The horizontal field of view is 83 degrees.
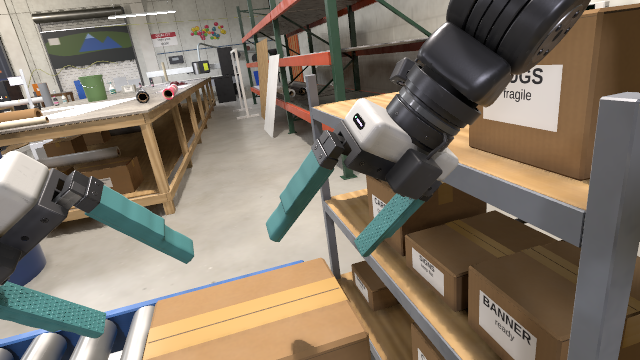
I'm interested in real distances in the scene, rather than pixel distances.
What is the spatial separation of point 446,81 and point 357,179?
3.117m

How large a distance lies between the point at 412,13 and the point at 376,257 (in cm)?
495.2

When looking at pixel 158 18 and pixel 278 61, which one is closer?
pixel 278 61

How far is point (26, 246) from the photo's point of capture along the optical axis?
0.258m

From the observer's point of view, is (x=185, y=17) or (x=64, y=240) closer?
(x=64, y=240)

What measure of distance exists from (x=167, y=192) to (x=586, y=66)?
311.6 centimetres

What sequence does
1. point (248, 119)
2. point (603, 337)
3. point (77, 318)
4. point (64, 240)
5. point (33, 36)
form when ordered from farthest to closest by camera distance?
point (33, 36) → point (248, 119) → point (64, 240) → point (603, 337) → point (77, 318)

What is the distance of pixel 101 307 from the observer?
77.50 inches

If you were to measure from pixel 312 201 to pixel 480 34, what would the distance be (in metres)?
2.768

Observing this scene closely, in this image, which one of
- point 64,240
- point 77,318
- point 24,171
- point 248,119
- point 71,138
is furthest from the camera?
point 248,119

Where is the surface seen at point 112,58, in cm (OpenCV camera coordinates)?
(-807.2, -472.7, 1411.5)

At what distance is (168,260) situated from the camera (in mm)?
2371

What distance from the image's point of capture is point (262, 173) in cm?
395.1

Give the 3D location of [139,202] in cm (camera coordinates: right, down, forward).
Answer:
(-151.3, 18.9, 304.1)

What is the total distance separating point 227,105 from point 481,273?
37.139 feet

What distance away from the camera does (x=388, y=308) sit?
145.6cm

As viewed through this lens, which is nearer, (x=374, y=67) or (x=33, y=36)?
(x=374, y=67)

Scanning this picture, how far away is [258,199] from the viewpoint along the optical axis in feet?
10.557

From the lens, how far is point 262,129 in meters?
6.514

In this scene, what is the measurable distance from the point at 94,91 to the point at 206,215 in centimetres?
362.8

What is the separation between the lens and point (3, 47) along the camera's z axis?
1310.3 centimetres

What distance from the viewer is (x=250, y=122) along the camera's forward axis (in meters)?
7.459

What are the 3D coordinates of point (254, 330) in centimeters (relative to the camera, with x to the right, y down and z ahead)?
(-6.8, 15.7, 37.8)
